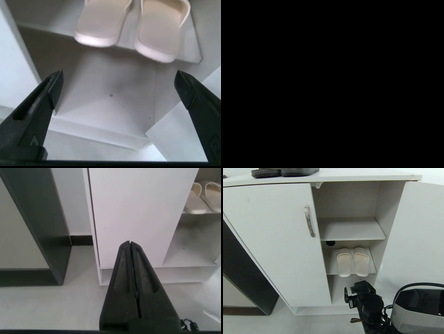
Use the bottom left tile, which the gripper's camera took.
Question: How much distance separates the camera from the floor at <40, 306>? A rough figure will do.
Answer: I'd say 54 centimeters.

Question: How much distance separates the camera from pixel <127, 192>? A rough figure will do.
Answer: I'd say 31 centimeters.

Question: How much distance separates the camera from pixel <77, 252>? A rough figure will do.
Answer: I'd say 70 centimeters.

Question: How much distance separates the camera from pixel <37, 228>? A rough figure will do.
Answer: I'd say 41 centimeters.

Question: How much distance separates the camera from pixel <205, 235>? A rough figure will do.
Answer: I'd say 56 centimeters.

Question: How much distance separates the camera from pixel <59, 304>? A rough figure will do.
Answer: I'd say 54 centimeters.

